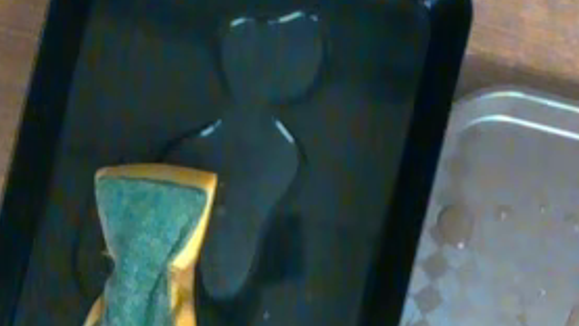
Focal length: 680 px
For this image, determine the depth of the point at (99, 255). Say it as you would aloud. Thirty-four centimetres
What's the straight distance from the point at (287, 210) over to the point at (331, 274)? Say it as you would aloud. Four centimetres
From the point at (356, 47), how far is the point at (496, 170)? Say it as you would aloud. Ten centimetres
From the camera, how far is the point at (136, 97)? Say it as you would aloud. Thirty-four centimetres
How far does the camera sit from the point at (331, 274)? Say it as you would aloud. Thirty-five centimetres
